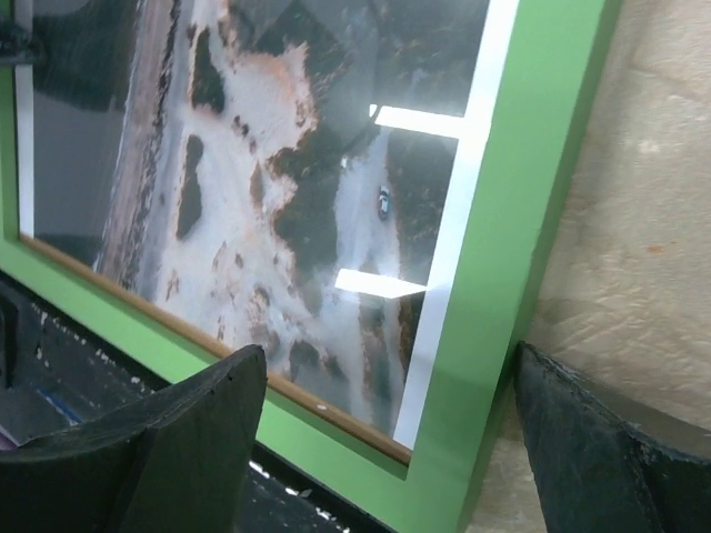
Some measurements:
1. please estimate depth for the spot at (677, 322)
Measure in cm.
11.9 centimeters
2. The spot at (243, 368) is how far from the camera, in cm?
12.7 centimeters
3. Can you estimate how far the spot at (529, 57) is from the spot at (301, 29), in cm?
8.8 centimeters
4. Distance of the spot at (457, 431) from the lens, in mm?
155 millimeters
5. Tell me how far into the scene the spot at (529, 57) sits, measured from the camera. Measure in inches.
4.8 inches
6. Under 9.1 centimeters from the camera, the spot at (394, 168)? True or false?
False
